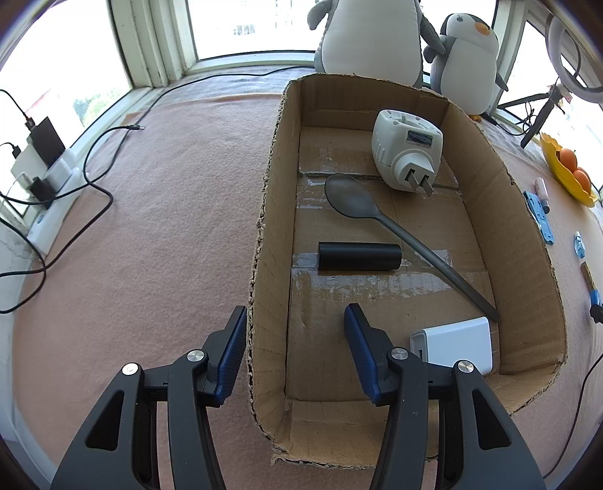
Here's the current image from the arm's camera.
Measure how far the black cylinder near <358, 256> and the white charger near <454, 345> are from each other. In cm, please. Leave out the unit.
7.8

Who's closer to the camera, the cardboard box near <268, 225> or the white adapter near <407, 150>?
cardboard box

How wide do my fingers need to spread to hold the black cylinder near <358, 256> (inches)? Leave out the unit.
0.7

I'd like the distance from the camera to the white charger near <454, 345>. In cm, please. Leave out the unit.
9.5

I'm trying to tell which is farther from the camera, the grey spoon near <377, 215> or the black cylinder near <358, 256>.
grey spoon

